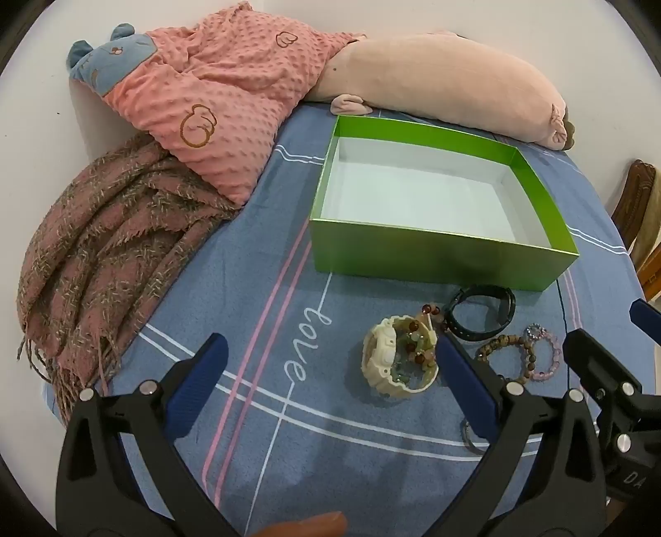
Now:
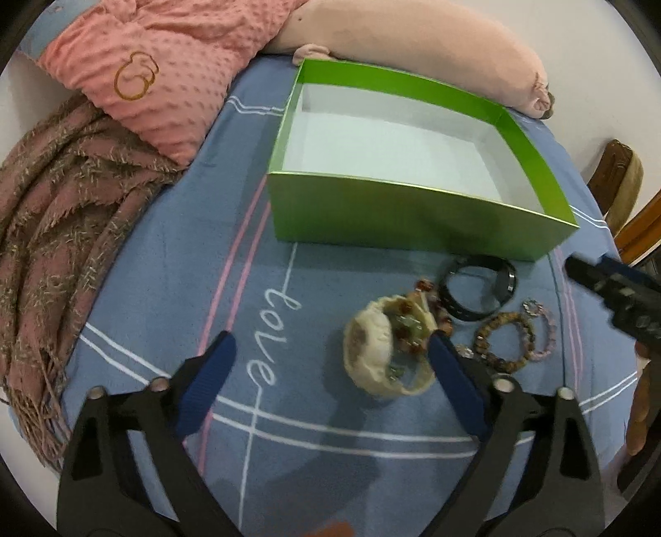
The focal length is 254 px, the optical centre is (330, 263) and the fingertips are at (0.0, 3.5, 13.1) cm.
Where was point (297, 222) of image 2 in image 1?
[333, 258]
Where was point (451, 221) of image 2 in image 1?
[462, 258]
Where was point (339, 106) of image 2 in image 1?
[371, 157]
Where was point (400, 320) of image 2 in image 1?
[409, 336]
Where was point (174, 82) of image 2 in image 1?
[231, 134]
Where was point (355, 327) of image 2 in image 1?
[372, 338]
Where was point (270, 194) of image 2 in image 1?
[311, 235]
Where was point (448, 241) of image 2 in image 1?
[460, 274]
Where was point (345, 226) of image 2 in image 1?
[371, 262]
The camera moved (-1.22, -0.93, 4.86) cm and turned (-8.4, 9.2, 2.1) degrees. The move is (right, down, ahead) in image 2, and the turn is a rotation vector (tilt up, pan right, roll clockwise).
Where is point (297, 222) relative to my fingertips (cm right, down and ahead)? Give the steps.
Match in image 1: (333, 258)
Lens distortion: small
Corrected for the turn = (333, 258) rotated by (8.4, -9.2, -2.1) degrees = (291, 221)
Shift in x = 291 - 297 = -6 px, too small to triangulate
Depth ≈ 16.9 cm
Right of the camera = (x - centre x) · depth / focal length = (297 - 330) · 16.9 / 254 = -2.2 cm
Down from the camera = (y - centre y) · depth / focal length = (222 - 263) · 16.9 / 254 = -2.7 cm
Offset = (right, down, depth) - fingertips = (-2.2, -2.7, 16.9) - (0.0, 3.5, 13.1) = (-2.2, -6.2, 3.8) cm
Would the fingertips close on that exact spot? no
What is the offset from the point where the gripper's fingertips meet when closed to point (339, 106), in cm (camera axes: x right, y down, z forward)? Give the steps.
Match in image 1: (371, 157)
Lens distortion: too large to triangulate
Depth ≈ 27.2 cm
Right of the camera ≈ 1.1 cm
Down from the camera ≈ -19.4 cm
Offset = (right, down, depth) - fingertips = (1.1, -19.4, 27.2) - (0.0, 3.5, 13.1) = (1.1, -22.9, 14.1) cm
Would the fingertips close on that exact spot? no
